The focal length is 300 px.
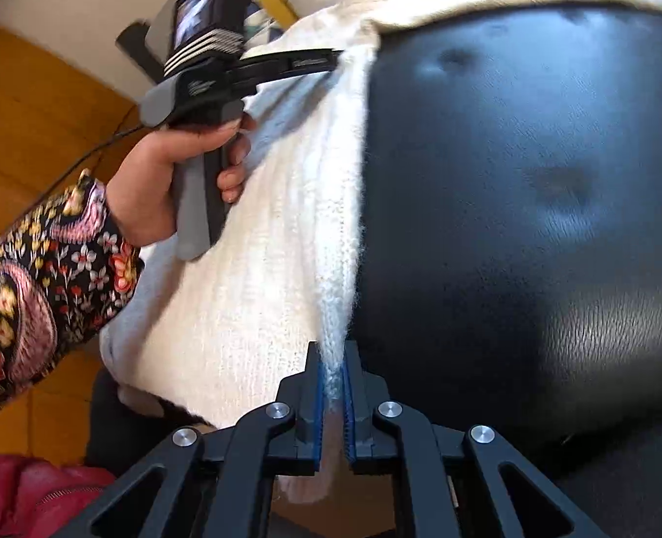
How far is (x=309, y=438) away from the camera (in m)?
0.07

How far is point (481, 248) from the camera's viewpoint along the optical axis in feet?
0.39

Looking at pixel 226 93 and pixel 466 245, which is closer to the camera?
pixel 466 245

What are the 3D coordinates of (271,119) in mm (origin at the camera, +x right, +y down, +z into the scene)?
(-51, -130, 235)

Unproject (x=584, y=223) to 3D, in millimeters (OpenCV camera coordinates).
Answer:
(108, -20, 93)

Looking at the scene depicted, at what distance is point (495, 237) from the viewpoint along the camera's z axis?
11.7cm

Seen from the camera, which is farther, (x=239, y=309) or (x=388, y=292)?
(x=239, y=309)

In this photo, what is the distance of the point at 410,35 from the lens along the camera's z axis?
20.2 centimetres

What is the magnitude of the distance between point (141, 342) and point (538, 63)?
37.4 centimetres

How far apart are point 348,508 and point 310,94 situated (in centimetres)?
28.2

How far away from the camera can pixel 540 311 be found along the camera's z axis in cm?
9.6

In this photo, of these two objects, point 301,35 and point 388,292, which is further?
point 301,35

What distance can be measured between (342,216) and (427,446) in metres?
0.11

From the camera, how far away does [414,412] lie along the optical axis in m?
0.07

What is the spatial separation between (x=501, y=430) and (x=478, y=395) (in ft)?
0.06

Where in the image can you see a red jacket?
[15,500]

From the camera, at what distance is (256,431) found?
0.07 m

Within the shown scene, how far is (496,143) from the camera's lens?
0.427ft
